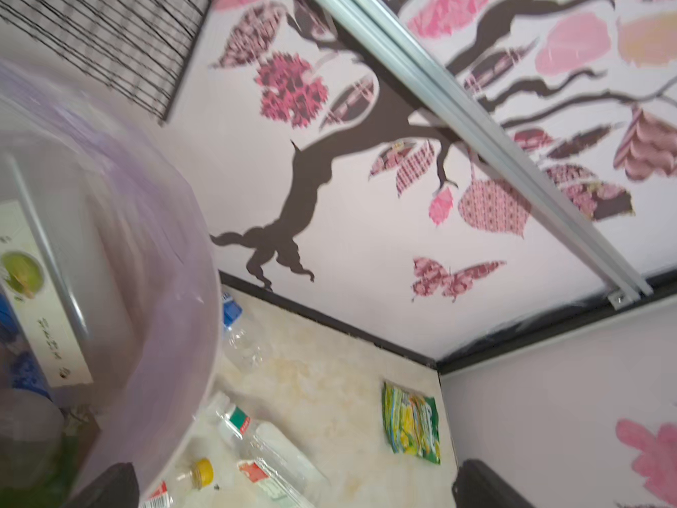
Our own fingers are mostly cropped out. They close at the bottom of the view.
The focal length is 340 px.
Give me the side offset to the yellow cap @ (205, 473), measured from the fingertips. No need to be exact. 10cm to the left, more or less.
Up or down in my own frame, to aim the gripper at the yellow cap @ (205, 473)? Move down.
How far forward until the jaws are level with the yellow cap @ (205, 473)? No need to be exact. 21cm forward.
